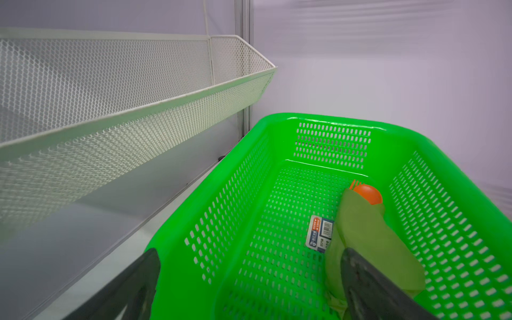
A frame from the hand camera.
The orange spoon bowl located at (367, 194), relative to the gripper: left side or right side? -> right
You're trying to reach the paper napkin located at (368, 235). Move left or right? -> right
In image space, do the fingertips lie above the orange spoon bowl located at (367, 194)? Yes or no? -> no
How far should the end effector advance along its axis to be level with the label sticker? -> 0.122 m
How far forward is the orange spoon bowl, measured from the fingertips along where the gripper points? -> 0.162 m
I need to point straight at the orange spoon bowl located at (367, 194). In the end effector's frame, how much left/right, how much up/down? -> right by 0.182 m, down by 0.084 m
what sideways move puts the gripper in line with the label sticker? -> right by 0.100 m
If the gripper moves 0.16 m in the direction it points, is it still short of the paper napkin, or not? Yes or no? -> no
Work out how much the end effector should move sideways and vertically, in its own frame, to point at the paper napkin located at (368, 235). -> right by 0.140 m, down by 0.084 m
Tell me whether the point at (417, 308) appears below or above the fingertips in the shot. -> below
